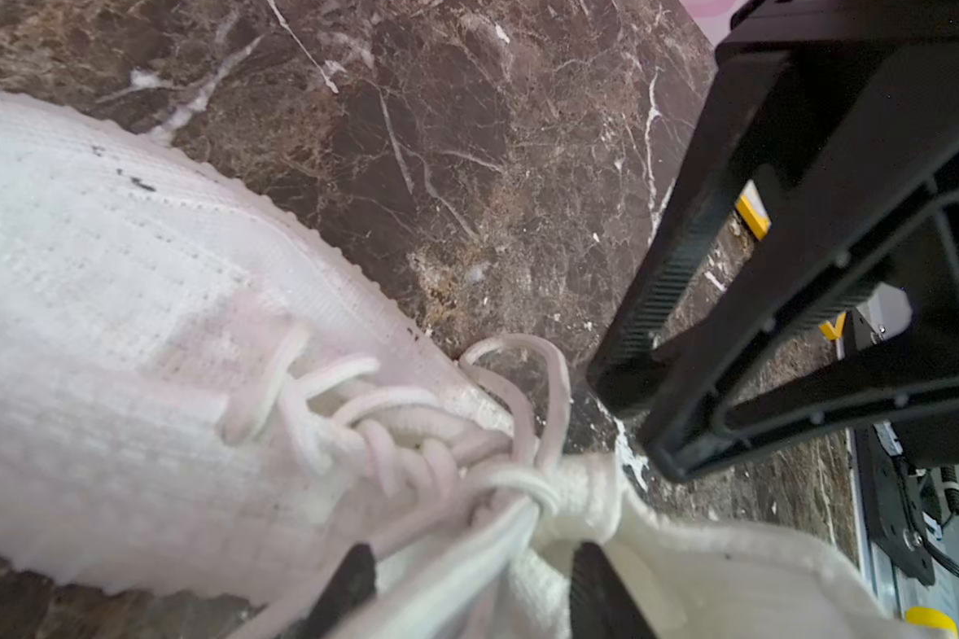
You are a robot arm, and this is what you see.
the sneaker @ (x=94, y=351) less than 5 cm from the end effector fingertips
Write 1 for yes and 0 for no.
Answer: 0
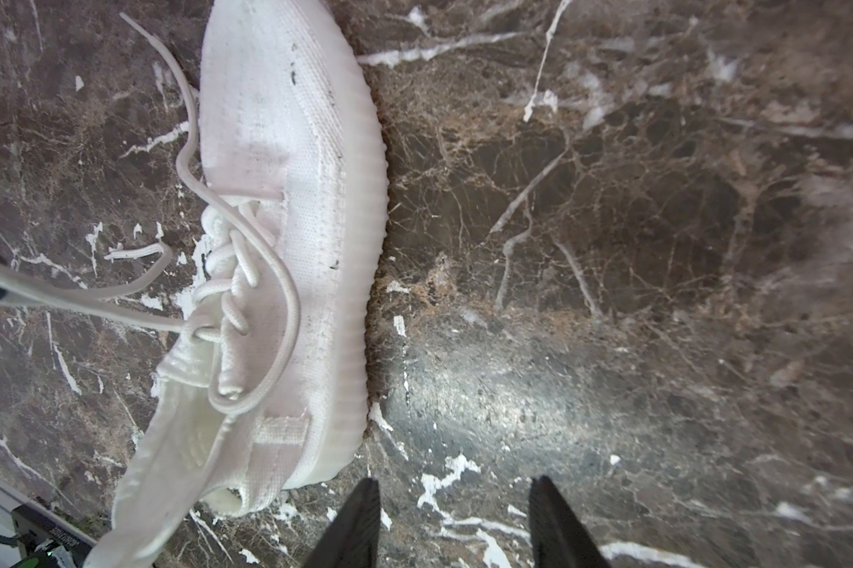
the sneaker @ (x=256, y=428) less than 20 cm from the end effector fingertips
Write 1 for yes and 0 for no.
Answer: 1
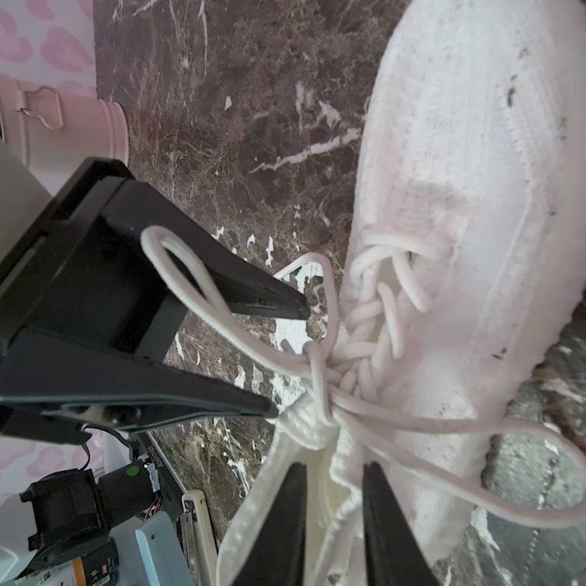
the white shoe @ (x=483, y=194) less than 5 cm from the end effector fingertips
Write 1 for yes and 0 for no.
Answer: 0
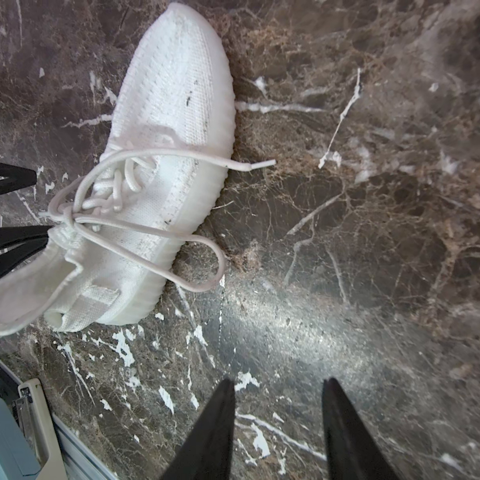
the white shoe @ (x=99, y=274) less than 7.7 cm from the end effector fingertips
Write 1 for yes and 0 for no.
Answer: 0
